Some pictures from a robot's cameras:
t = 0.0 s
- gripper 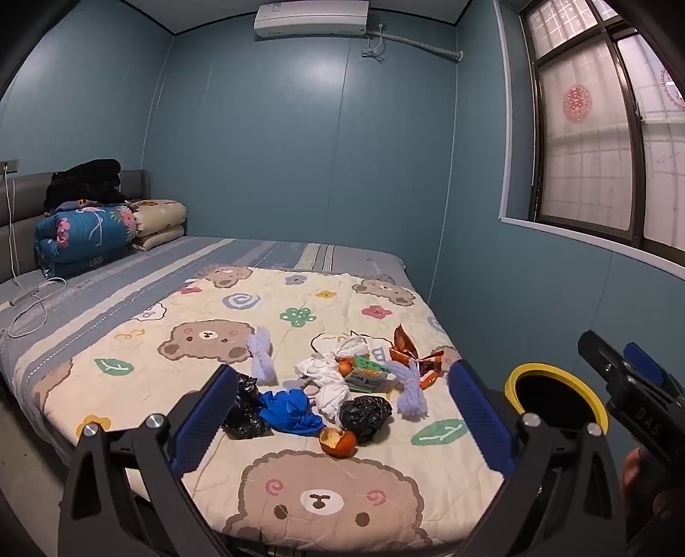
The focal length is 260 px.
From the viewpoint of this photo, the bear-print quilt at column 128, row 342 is 17 inches away.
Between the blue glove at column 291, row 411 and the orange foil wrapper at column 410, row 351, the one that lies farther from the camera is the orange foil wrapper.
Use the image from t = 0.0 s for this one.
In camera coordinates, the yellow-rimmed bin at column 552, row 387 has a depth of 18 inches.
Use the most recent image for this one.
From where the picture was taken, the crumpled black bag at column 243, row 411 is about 13 inches away.
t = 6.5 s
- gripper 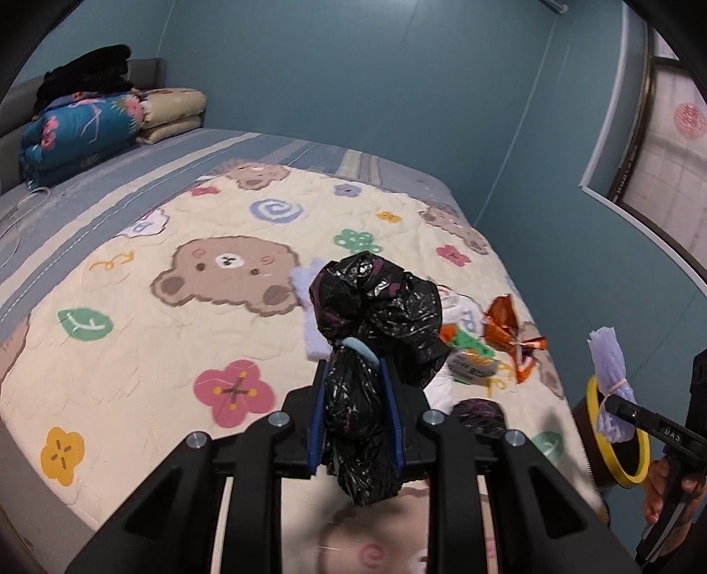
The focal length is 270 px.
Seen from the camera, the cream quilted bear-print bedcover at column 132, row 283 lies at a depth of 12 inches.
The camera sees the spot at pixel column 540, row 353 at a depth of 16 inches.
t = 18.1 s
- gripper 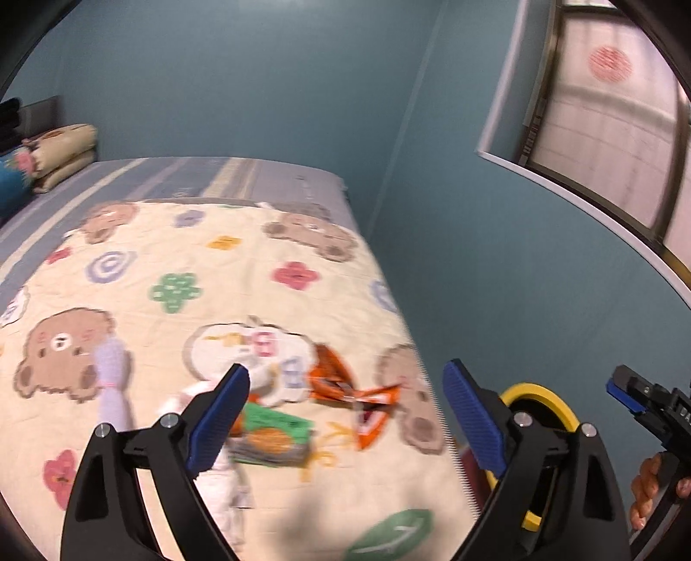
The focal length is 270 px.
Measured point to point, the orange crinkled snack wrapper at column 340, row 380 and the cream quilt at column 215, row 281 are 11 inches apart.
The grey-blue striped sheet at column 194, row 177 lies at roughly 38 inches from the camera.
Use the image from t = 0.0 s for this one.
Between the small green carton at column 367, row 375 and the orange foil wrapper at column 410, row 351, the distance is 5 inches.
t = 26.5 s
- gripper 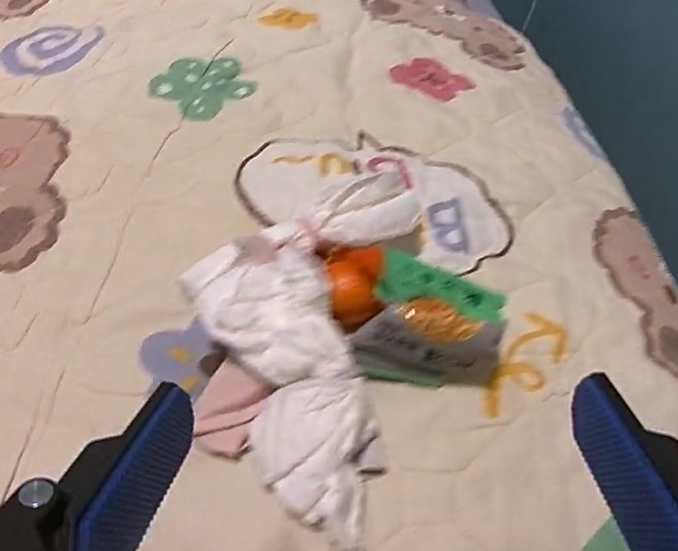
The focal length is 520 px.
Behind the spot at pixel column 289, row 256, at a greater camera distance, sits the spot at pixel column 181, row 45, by 8 inches.
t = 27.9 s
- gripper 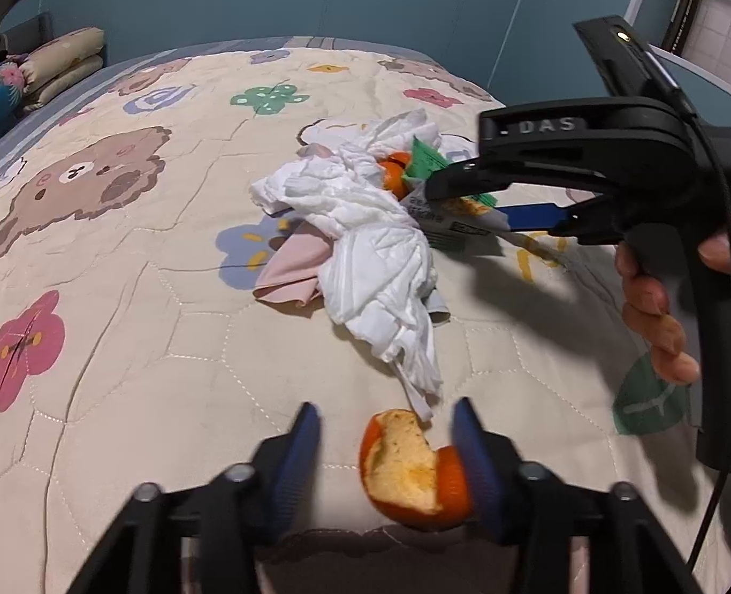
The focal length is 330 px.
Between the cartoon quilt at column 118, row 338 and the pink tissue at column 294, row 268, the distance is 4 inches.
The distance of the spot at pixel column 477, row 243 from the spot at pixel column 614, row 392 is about 5 inches.
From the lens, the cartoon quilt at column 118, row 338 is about 5 inches away.
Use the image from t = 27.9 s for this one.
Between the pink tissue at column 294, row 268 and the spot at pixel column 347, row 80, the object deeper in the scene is the spot at pixel column 347, row 80.
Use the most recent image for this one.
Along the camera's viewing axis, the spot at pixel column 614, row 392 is 5 inches out.
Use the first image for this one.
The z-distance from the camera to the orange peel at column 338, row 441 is 13 inches.
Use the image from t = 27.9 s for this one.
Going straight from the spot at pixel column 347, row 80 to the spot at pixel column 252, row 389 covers 18 inches.
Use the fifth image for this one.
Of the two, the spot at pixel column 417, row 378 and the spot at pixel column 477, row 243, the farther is the spot at pixel column 477, row 243.
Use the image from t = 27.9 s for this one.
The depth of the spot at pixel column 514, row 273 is 7 inches.
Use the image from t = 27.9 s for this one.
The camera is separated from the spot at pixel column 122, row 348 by 5 inches.
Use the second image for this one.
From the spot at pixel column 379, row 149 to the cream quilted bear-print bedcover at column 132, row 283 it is 63 inches.
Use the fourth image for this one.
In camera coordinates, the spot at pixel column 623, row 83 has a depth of 39 inches.
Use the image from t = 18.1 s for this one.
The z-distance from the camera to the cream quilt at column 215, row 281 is 17 inches.
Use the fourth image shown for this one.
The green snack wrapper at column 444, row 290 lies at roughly 11 inches from the camera.
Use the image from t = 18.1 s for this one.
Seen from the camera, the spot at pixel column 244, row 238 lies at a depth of 21 inches.
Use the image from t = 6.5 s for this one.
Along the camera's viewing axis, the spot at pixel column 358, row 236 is 21 inches out.
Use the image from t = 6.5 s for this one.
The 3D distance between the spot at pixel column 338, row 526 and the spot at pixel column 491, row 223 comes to 68 inches.
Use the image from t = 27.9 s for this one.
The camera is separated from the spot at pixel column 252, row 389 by 5 inches.
